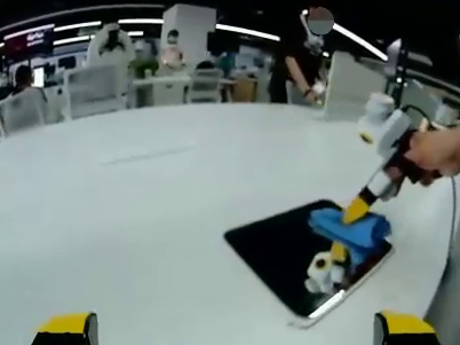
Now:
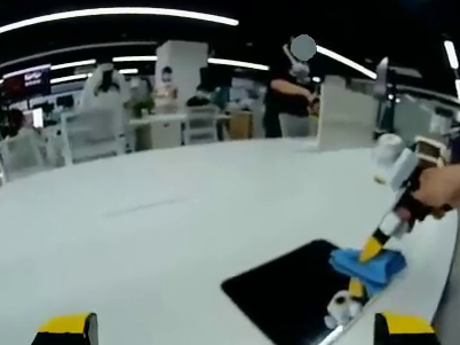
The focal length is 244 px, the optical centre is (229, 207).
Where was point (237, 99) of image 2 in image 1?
[243, 66]
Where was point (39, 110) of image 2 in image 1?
[40, 70]
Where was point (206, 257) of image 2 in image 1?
[208, 207]
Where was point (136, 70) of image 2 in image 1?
[142, 32]
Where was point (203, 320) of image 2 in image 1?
[203, 269]
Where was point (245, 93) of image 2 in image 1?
[251, 61]
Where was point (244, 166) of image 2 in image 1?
[248, 126]
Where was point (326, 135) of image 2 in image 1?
[333, 106]
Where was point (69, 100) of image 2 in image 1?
[71, 61]
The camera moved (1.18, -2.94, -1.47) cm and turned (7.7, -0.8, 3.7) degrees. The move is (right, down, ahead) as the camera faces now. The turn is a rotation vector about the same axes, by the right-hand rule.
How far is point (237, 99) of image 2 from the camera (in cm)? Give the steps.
In image 1: (243, 66)
Lens distortion: too large to triangulate
Depth by eye ≈ 477.6 cm
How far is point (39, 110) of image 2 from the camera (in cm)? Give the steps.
In image 1: (40, 70)
Lens distortion: too large to triangulate
Depth by eye ≈ 206.0 cm
